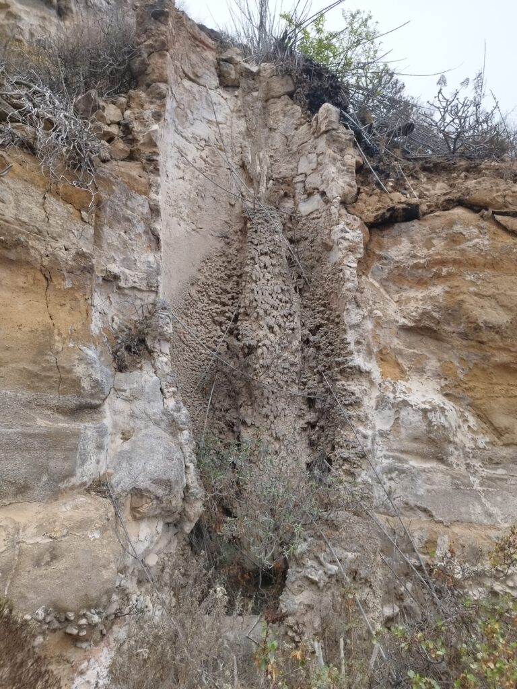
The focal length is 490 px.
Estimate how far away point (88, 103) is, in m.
3.625
